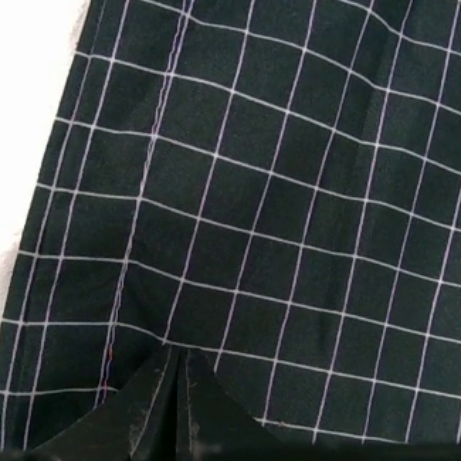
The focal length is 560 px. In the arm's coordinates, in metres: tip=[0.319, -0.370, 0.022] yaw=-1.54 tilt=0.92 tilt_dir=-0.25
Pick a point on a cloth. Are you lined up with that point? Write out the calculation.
Cloth: pixel (360, 203)
Where the gripper would land if it went straight down: (179, 358)
Error right in the picture ≈ 0.049 m
Error up in the picture ≈ 0.043 m
Picture right, in the arm's axes = (cos(yaw), sin(yaw)) = (cos(-1.54), sin(-1.54)) = (0.031, -1.000)
Picture up, in the arm's axes = (-sin(yaw), cos(yaw)) = (1.000, 0.031)
Move = error right · picture right + error up · picture up = 0.049 · (0.031, -1.000) + 0.043 · (1.000, 0.031) = (0.045, -0.048) m
Target = tip + move = (0.319, -0.370) + (0.045, -0.048) = (0.364, -0.418) m
Length of the move = √(0.045² + (-0.048)²) = 0.066 m
Lined up (within 0.02 m)? 0.066 ≥ 0.02, so no
